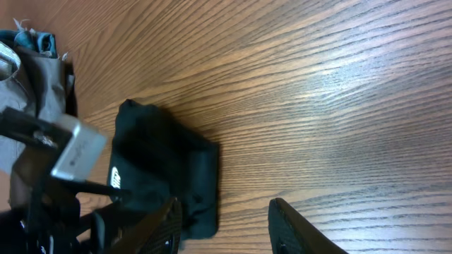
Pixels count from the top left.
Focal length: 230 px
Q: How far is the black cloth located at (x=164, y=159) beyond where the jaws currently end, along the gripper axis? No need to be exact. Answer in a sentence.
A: Depth-wise, along the approach, the black cloth located at (x=164, y=159) lies in front of the fingers by 17 cm.
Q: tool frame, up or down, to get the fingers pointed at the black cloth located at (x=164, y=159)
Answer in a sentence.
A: In the end effector's frame, the vertical direction toward the black cloth located at (x=164, y=159) is down.
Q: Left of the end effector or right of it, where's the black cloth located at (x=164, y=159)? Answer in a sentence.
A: The black cloth located at (x=164, y=159) is positioned to the gripper's left.
